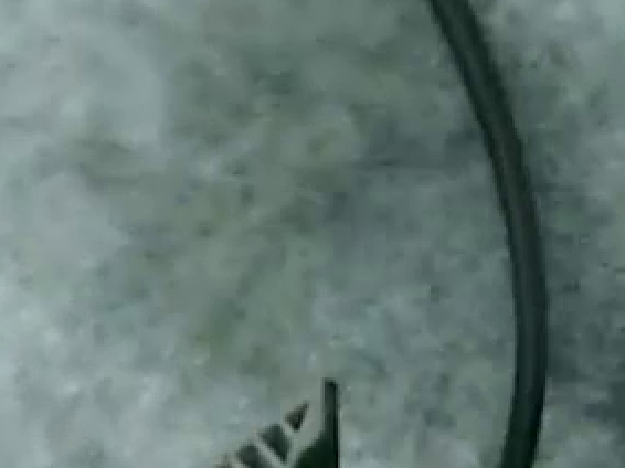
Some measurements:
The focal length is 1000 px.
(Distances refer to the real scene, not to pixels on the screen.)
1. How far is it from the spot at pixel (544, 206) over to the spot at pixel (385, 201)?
approximately 22 mm
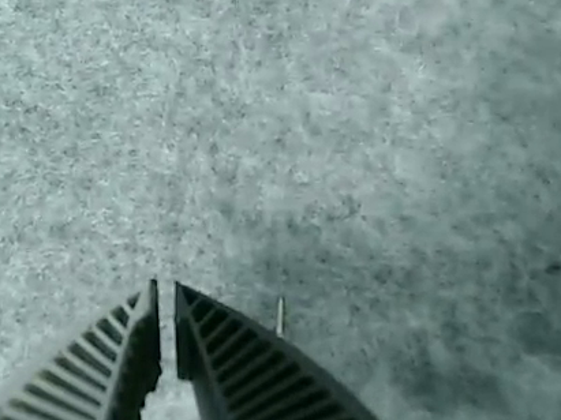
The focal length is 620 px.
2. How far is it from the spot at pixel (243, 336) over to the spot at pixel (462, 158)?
approximately 71 mm
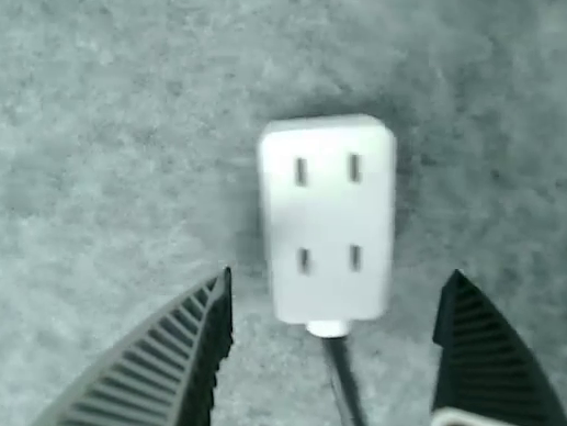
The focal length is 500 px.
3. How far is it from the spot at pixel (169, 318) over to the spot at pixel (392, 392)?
approximately 68 mm
